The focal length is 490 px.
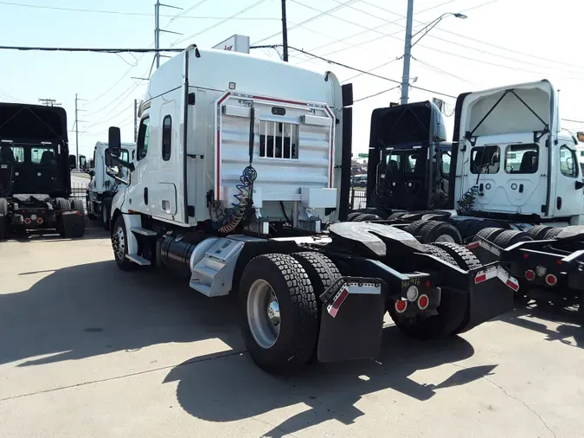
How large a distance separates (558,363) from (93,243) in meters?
11.2

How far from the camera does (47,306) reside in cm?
657

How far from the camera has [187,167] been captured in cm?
633

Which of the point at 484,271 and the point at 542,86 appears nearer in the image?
the point at 484,271

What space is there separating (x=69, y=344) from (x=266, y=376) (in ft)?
7.45

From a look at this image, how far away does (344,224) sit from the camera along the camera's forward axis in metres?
5.25

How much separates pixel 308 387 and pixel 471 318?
1.78m

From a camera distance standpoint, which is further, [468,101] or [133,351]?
[468,101]

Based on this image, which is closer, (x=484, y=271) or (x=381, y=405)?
(x=381, y=405)

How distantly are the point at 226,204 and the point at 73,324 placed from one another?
2335mm

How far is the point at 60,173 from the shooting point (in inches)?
574

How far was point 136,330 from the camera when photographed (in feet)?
18.7

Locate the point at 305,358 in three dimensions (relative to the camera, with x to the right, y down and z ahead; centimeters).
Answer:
(12, 119, 414)

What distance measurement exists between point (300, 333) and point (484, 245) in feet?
12.7

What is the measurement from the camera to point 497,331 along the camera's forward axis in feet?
19.2

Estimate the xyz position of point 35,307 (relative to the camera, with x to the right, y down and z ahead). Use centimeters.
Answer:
(-342, 118, 651)

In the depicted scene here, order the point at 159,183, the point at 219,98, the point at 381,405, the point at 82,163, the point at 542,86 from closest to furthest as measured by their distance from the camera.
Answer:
the point at 381,405, the point at 219,98, the point at 159,183, the point at 542,86, the point at 82,163

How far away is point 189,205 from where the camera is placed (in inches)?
253

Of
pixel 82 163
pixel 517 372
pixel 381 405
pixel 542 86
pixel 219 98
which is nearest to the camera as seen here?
pixel 381 405

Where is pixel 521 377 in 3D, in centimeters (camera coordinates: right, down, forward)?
(211, 146, 450)

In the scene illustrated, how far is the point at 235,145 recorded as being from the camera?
6.37 metres

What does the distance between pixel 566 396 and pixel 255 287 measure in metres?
2.87

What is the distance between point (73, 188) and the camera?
1320 inches
